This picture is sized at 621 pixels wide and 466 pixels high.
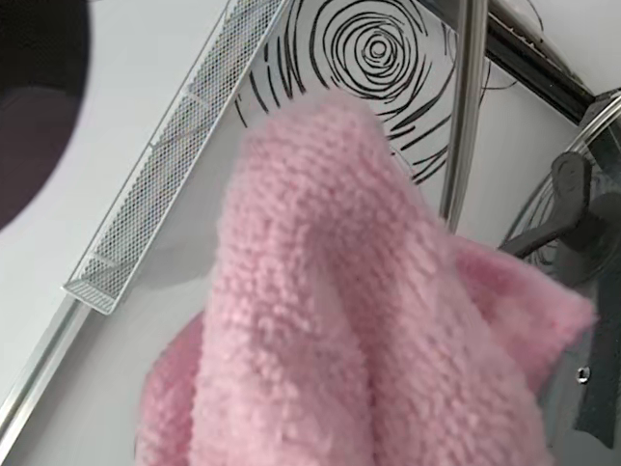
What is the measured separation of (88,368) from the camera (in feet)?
2.361

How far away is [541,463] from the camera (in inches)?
3.27

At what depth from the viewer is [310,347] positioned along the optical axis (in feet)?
0.277

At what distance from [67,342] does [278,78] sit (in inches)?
13.89

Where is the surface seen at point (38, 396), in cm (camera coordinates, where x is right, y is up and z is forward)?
(-28.0, -15.8, 69.3)

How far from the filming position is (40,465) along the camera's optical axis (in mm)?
713

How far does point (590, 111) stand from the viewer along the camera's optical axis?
2.382 ft

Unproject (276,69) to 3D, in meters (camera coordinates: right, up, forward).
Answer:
(-0.037, 0.175, 0.753)

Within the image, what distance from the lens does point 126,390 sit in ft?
2.380

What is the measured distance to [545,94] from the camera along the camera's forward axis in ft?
2.580

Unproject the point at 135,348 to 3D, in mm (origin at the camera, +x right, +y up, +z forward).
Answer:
(-190, -119, 727)

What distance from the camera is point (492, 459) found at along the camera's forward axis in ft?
0.262

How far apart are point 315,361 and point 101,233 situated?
2.036ft

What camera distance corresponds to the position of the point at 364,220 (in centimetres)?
8.9
